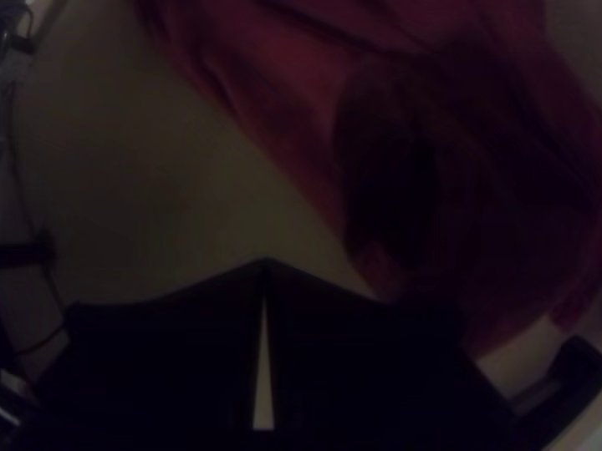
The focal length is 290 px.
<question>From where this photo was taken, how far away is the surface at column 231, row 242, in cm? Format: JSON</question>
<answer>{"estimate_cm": 18.5}</answer>
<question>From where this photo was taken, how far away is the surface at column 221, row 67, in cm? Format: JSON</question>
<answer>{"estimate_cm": 13.2}</answer>
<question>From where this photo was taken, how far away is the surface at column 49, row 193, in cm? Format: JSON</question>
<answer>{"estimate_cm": 23.7}</answer>
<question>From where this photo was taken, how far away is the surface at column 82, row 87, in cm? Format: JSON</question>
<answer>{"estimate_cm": 21.3}</answer>
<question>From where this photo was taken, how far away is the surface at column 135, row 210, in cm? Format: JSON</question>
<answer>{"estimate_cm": 20.3}</answer>
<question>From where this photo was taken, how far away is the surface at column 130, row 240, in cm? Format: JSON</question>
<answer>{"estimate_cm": 20.6}</answer>
